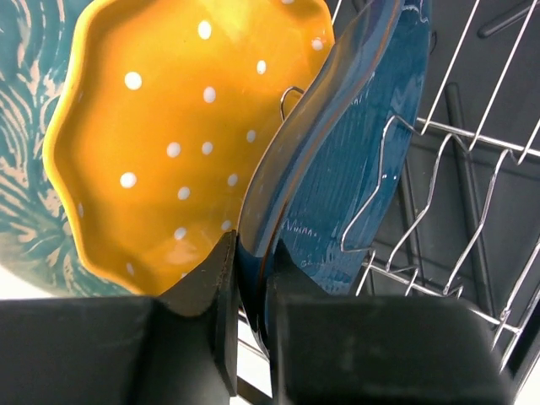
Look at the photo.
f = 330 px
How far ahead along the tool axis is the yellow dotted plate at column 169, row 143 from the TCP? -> 0.049 meters.
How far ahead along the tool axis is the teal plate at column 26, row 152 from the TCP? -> 0.023 meters.
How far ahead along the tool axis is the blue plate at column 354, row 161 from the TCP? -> 0.048 meters.
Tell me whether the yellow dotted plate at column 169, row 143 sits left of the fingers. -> Yes.
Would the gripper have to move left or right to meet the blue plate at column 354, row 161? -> Right.
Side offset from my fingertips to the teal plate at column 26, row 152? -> 0.096 meters to the left.
